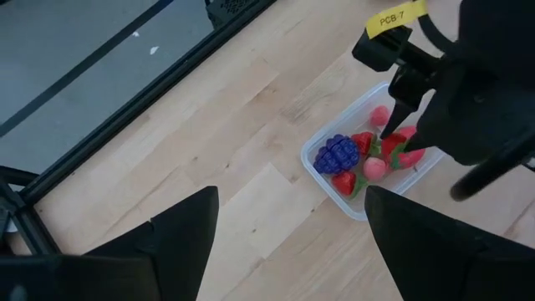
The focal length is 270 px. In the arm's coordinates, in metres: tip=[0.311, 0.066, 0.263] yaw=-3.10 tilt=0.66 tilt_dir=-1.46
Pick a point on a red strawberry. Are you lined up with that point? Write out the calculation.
Red strawberry: pixel (343, 181)
Where the gripper would land if lowered straight down: (288, 227)
Error right in the image ≈ 0.071 m
Error up in the image ≈ 0.058 m
Image right, in the arm's axes = (cos(yaw), sin(yaw)) = (cos(-3.10), sin(-3.10)) = (-0.999, -0.042)
Image up, in the arm's axes = (-sin(yaw), cos(yaw)) = (0.042, -0.999)
Move = error right · image right + error up · image up = 0.071 · (-0.999, -0.042) + 0.058 · (0.042, -0.999) = (-0.068, -0.061) m
New position = tip + move = (0.311, 0.066) + (-0.068, -0.061) = (0.243, 0.005) m
Distance to move = √((-0.068)² + (-0.061)²) = 0.091 m
Lined up (within 0.02 m)? 0.091 ≥ 0.02, so no
